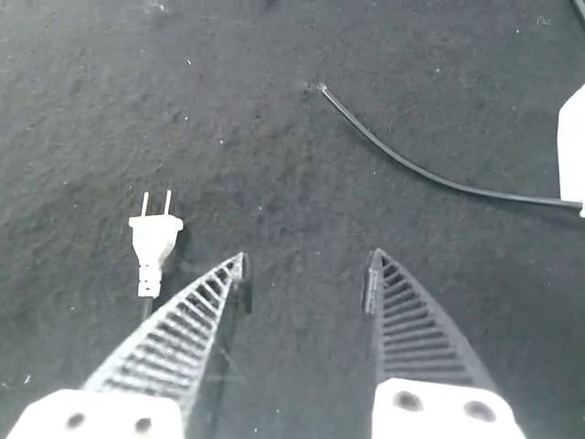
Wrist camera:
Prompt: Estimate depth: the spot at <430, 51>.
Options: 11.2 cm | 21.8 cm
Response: 21.8 cm

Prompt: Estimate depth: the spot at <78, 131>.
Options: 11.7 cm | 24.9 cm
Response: 24.9 cm

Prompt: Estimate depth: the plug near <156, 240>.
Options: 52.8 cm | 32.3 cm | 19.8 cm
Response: 19.8 cm

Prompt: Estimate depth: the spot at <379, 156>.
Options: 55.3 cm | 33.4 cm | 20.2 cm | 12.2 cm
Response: 20.2 cm

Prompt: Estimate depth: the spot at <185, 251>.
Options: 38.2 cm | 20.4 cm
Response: 20.4 cm

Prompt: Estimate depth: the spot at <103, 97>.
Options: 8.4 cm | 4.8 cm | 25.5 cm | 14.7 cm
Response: 25.5 cm

